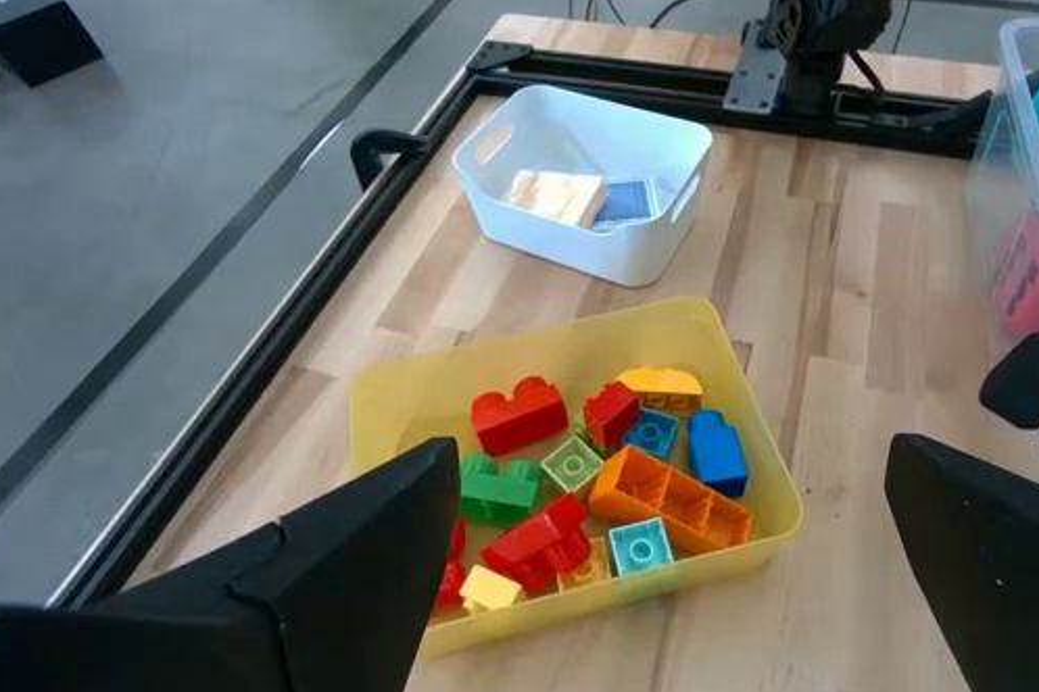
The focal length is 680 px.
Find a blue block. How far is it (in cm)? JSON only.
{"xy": [720, 470], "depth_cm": 43.4}
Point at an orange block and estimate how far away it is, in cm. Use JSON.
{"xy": [645, 490], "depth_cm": 41.5}
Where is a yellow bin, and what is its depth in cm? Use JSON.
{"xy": [414, 392], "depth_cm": 48.2}
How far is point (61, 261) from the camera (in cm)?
197.2
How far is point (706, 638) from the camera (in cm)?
40.5
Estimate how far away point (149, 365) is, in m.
1.712
